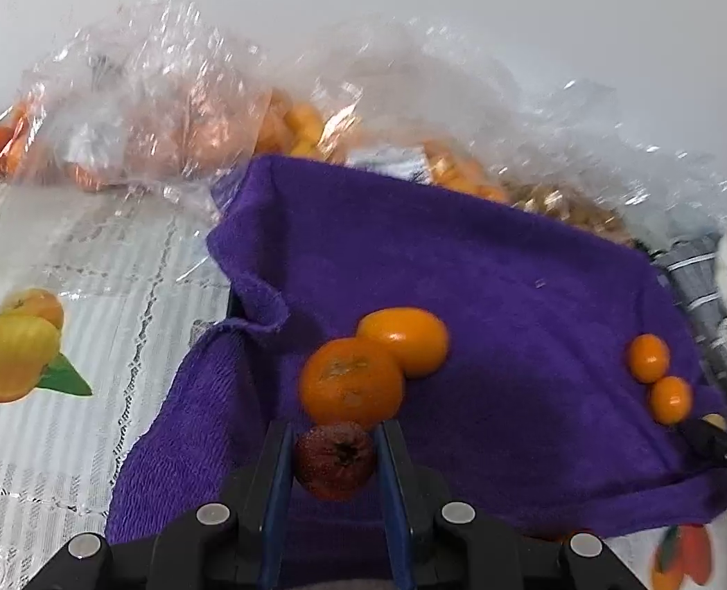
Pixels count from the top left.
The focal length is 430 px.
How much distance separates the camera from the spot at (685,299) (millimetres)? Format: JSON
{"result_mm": 323}
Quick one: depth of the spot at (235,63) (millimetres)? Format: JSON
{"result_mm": 247}
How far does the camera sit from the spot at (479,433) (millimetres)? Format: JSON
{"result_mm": 189}
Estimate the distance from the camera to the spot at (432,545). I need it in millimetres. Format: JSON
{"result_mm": 69}
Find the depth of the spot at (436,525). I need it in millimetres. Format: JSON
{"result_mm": 71}
